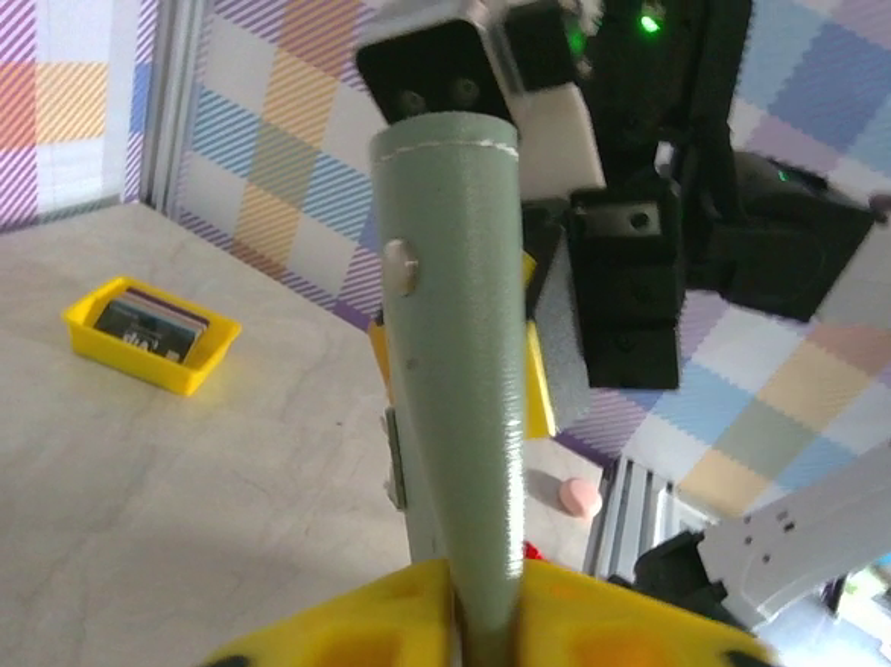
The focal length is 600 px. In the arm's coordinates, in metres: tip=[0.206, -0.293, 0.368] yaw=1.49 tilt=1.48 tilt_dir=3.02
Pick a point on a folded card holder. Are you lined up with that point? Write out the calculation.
Folded card holder: at (455, 365)
Going straight down, the gripper lands at: (483, 592)
Error right in the picture: about -0.018 m
Error up in the picture: about 0.002 m
Picture right, in the arm's axes = (cos(yaw), sin(yaw)) = (cos(1.49), sin(1.49)) = (0.081, 0.997)
Picture up, in the arm's axes = (-sin(yaw), cos(yaw)) = (-0.997, 0.081)
Move = error right * picture right + error up * picture up = -0.018 * (0.081, 0.997) + 0.002 * (-0.997, 0.081) = (-0.003, -0.018) m
Target = tip + move = (0.206, -0.293) + (-0.003, -0.018) = (0.203, -0.311) m
Distance to move = sqrt((-0.003)^2 + (-0.018)^2) = 0.018 m
Lined up (within 0.02 m)? 0.018 < 0.02, so yes
